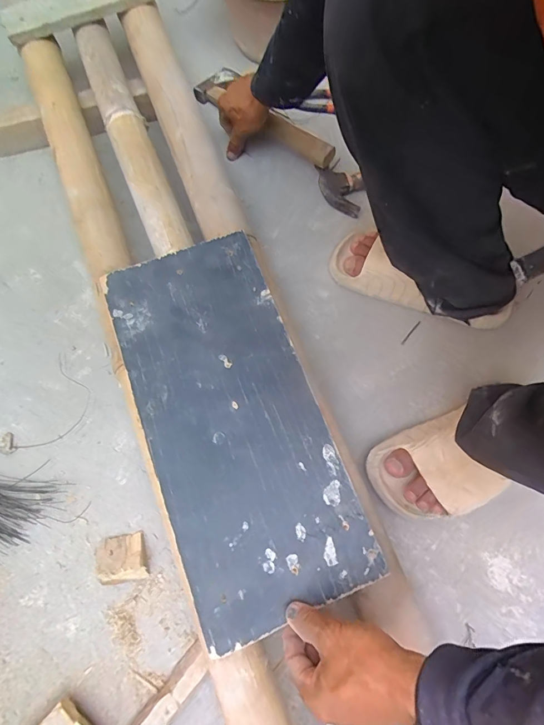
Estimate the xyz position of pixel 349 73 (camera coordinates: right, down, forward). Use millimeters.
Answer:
(60, -227, 301)

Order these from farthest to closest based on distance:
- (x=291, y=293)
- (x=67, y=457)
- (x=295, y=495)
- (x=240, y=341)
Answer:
(x=291, y=293), (x=67, y=457), (x=240, y=341), (x=295, y=495)

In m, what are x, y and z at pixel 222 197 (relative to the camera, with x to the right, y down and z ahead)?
(-0.071, -0.239, 0.553)

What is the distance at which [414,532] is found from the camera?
534 millimetres

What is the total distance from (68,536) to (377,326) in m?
0.543

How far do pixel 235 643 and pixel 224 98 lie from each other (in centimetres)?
75.5

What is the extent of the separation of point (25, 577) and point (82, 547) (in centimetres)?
7.8

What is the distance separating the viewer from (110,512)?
525 millimetres

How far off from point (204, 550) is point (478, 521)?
386 mm

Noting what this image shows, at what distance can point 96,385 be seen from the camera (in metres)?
0.569

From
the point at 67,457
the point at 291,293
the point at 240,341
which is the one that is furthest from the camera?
the point at 291,293

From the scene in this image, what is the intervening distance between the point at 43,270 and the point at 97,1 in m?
0.429

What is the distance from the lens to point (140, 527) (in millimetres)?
520

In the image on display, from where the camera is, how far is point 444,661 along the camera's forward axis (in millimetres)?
272

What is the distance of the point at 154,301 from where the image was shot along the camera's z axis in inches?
19.17

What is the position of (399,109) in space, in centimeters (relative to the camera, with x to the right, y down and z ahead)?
(10.2, -20.3, 30.7)

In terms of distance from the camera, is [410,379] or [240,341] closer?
[240,341]

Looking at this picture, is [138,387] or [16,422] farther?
[16,422]

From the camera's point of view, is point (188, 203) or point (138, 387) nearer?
point (138, 387)

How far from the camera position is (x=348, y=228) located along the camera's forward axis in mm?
661

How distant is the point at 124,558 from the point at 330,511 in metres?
0.274

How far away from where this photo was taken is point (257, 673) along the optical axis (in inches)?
15.60

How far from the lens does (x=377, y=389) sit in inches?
23.33
